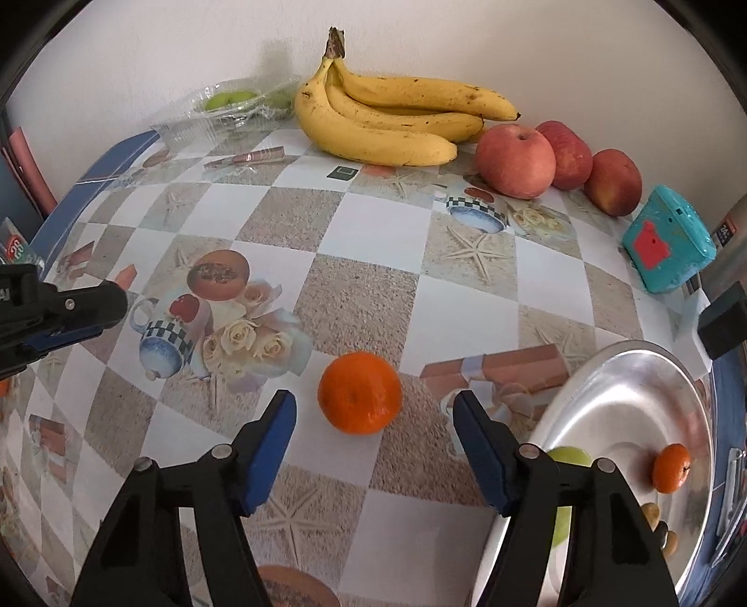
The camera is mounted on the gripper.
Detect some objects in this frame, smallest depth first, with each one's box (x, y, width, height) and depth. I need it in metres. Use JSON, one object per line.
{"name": "green fruit", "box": [548, 446, 44, 102], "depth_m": 0.096}
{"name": "red peach", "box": [475, 124, 81, 75], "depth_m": 0.178}
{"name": "red peach", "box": [536, 120, 56, 71], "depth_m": 0.194}
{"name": "yellow banana", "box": [328, 28, 192, 93], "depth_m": 0.207}
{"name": "clear plastic fruit container", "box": [149, 74, 151, 77], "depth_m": 0.208}
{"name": "yellow banana", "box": [295, 48, 162, 118], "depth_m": 0.210}
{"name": "yellow banana", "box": [325, 67, 158, 76], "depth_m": 0.214}
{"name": "green fruit", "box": [265, 90, 27, 19], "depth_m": 0.240}
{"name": "green fruit", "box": [229, 90, 29, 14], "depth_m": 0.269}
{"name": "green fruit", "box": [204, 92, 27, 19], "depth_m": 0.275}

